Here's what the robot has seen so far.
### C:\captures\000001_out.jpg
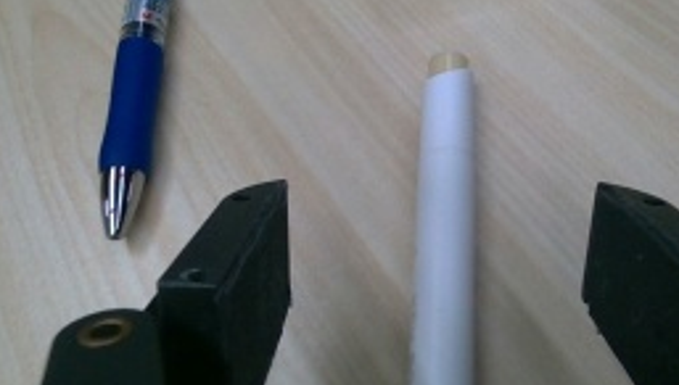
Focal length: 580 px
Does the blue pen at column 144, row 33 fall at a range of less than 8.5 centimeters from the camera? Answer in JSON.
{"answer": false}
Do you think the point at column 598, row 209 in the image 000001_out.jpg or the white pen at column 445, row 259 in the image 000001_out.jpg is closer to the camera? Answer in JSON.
{"answer": "point at column 598, row 209 in the image 000001_out.jpg"}
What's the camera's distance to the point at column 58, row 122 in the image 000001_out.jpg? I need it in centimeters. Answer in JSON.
{"answer_cm": 16.0}
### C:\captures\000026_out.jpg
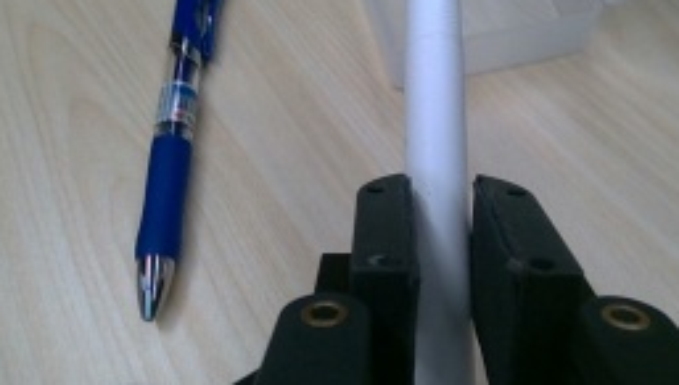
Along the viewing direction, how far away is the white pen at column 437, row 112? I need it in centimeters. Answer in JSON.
{"answer_cm": 9.1}
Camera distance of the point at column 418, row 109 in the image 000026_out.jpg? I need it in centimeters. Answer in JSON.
{"answer_cm": 9.3}
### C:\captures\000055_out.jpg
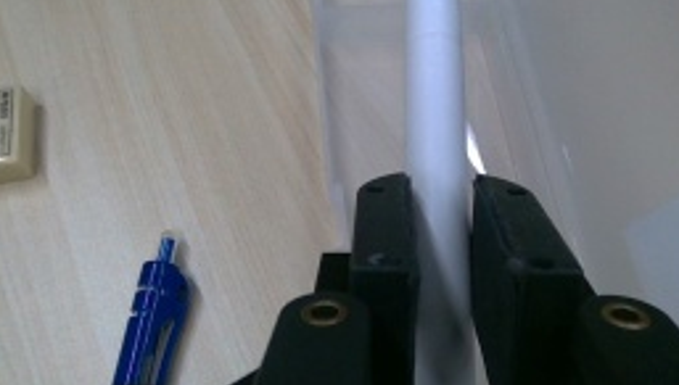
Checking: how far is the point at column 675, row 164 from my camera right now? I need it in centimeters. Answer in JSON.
{"answer_cm": 13.5}
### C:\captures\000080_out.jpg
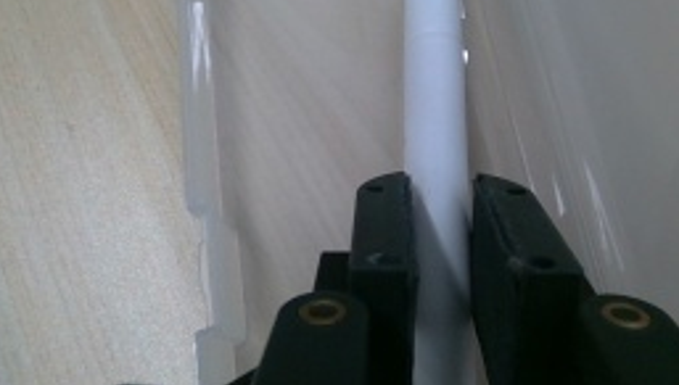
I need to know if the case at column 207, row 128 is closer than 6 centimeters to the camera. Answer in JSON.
{"answer": false}
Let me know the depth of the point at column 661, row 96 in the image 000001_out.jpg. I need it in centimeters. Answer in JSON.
{"answer_cm": 13.9}
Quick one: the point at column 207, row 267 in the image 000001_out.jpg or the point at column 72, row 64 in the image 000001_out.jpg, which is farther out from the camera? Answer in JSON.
{"answer": "point at column 72, row 64 in the image 000001_out.jpg"}
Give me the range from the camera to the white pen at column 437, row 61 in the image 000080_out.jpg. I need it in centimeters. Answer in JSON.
{"answer_cm": 9.5}
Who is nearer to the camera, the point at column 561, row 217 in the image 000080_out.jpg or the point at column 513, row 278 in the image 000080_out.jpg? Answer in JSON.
{"answer": "point at column 513, row 278 in the image 000080_out.jpg"}
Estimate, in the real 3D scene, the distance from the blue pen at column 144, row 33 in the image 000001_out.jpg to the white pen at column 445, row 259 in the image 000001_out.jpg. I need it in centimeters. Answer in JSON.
{"answer_cm": 10.0}
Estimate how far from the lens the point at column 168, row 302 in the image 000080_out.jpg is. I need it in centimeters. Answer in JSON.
{"answer_cm": 12.1}
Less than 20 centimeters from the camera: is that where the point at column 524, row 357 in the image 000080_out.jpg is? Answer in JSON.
{"answer": true}
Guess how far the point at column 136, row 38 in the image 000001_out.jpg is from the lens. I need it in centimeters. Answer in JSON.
{"answer_cm": 15.5}
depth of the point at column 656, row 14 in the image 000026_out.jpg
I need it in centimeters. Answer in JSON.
{"answer_cm": 19.8}
